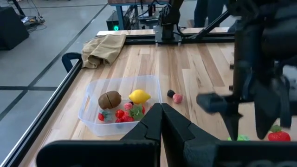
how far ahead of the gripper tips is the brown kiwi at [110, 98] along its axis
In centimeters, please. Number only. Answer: 29.4
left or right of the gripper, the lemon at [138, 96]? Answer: left
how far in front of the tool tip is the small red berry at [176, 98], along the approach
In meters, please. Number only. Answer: 0.319
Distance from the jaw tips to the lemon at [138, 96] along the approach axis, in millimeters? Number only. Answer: 295
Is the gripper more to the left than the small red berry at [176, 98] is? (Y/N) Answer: Y
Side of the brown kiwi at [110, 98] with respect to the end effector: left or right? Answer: left
